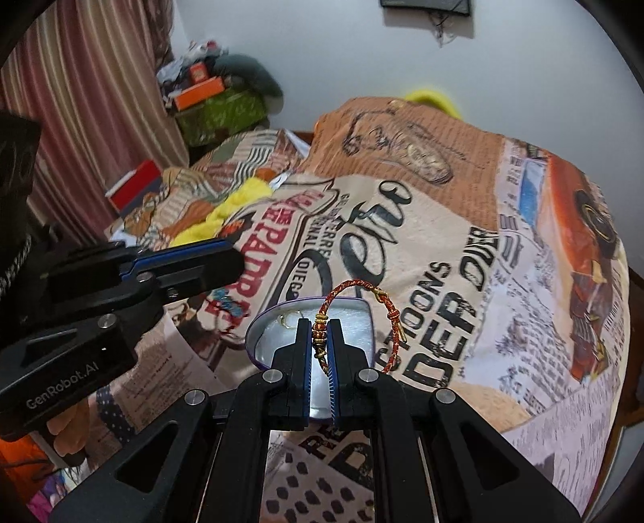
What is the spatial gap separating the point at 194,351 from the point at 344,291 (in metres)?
0.14

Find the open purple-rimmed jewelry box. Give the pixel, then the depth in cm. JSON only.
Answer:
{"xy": [266, 322], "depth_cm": 19.6}

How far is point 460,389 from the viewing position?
0.15 meters

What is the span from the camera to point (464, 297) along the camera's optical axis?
200mm

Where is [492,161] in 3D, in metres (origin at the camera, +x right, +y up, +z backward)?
(0.391, 0.230, -0.406)

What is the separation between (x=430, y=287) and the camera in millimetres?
213

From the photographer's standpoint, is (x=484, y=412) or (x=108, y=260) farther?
(x=484, y=412)

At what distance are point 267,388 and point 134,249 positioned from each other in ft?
0.33

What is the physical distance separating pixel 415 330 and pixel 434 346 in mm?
23

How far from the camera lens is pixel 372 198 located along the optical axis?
0.31m

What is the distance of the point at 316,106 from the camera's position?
125.2 cm

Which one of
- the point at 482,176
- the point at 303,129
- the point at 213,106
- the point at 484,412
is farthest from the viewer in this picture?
the point at 303,129

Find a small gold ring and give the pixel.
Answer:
[287,318]

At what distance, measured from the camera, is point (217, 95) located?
106.6 centimetres

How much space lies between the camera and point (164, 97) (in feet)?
3.68

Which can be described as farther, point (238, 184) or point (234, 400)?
point (238, 184)

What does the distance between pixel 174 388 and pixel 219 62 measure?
149.4cm

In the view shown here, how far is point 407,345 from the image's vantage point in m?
0.20

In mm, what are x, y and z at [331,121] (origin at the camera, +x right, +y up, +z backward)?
(37, 306, -464)
